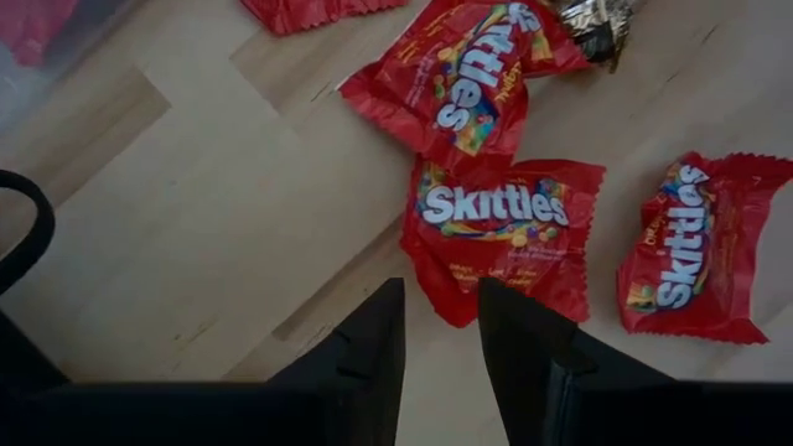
Q1. How far does the arm still need to advance before the fingertips are even with the red candy packet @ column 687, row 270? Use millimeters. Roughly is fine. Reply in plain English.
A1. Approx. 38 millimeters.

Q2. State whether the red candy packet @ column 687, row 270 appears left or right of the gripper. Reply in plain English.
A2. Right for the red candy packet @ column 687, row 270.

